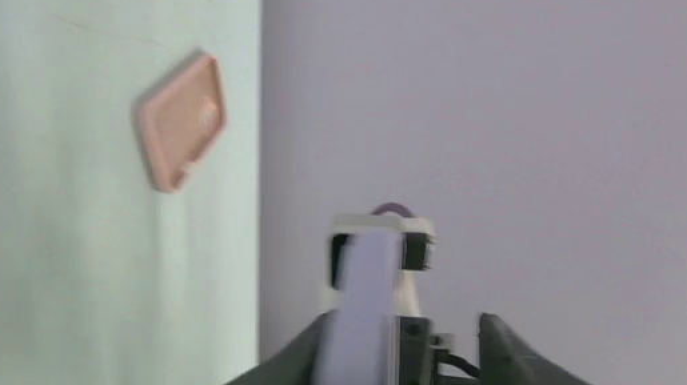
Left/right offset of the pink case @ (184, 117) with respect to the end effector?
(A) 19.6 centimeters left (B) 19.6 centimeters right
A
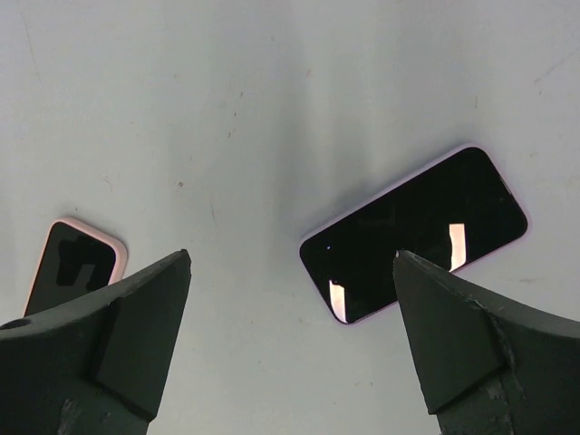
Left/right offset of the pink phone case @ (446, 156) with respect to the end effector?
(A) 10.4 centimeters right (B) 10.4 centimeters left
A
